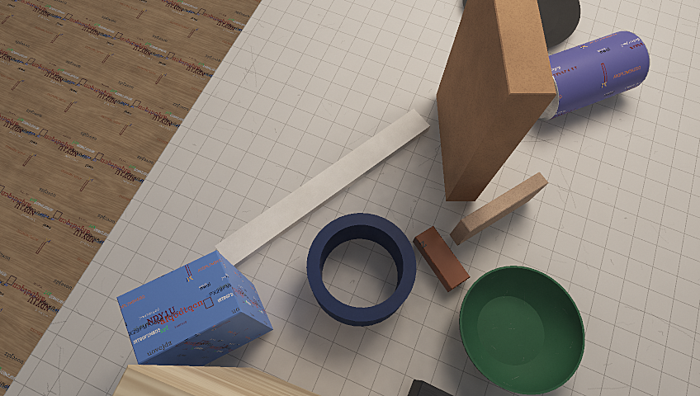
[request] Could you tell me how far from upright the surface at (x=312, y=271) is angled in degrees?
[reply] 90 degrees
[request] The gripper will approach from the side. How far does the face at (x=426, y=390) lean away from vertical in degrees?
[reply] 90 degrees
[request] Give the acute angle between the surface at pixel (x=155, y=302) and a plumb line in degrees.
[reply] 90 degrees
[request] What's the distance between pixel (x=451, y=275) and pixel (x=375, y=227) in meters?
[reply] 0.089 m
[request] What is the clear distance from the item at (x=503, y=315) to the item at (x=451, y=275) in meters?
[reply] 0.011 m
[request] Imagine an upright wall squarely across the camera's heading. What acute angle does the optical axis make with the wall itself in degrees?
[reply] 21 degrees
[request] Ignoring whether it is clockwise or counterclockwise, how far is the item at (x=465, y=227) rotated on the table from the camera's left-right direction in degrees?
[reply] 31 degrees
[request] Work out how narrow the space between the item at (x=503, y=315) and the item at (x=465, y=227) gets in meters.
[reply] 0.039 m
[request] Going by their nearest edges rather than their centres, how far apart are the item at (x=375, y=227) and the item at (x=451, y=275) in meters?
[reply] 0.015 m
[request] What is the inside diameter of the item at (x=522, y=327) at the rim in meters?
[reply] 0.107 m
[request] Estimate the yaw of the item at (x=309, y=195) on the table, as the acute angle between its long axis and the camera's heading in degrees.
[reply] 51 degrees
